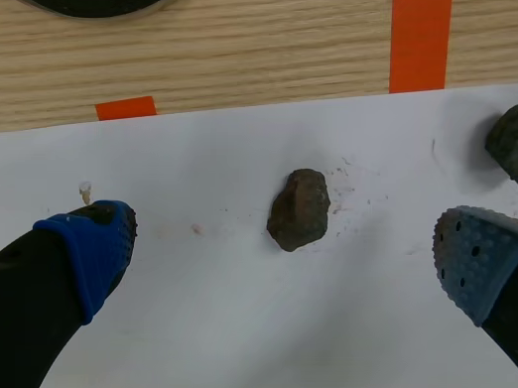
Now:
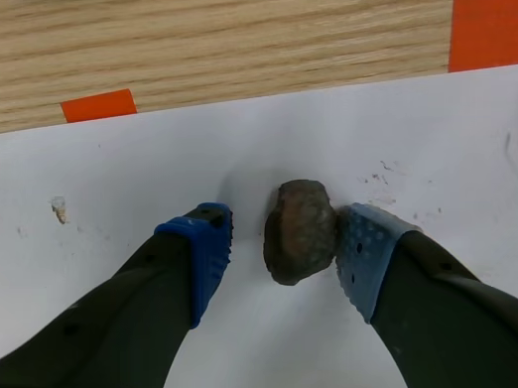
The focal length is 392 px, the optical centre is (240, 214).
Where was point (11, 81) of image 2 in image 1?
[56, 86]
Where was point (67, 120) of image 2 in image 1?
[99, 118]
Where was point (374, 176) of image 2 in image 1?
[338, 169]
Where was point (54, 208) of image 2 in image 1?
[81, 191]
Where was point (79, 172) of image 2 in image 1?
[105, 161]
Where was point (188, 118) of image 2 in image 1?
[197, 120]
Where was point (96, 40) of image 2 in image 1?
[129, 57]
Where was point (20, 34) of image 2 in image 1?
[68, 50]
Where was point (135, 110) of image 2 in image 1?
[155, 113]
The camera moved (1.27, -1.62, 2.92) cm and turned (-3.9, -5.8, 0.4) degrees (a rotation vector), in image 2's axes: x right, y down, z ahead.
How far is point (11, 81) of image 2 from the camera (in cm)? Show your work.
In image 1: (56, 86)
Lens distortion: small
With the camera's turn undone = (56, 86) rotated by (3.9, 5.8, -0.4) degrees = (98, 63)
Parallax in x = 98 - 11 = 87 px
Pixels from centre = 98 - 240 = -142 px
Depth = (focal length × move right - pixels from centre × move ahead) / parallax = (392 × 1.27 - (-142) × 2.92) / 87 = (497.84 - (-414.64)) / 87 = 912.48 / 87 = 10.5 cm
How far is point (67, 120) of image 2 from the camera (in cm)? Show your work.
In image 1: (99, 118)
Lens distortion: small
With the camera's turn undone = (99, 118) rotated by (3.9, 5.8, -0.4) degrees = (139, 93)
Parallax in x = 139 - 67 = 72 px
Pixels from centre = 139 - 240 = -101 px
Depth = (focal length × move right - pixels from centre × move ahead) / parallax = (392 × 1.27 - (-101) × 2.92) / 72 = (497.84 - (-294.92)) / 72 = 792.76 / 72 = 11.0 cm
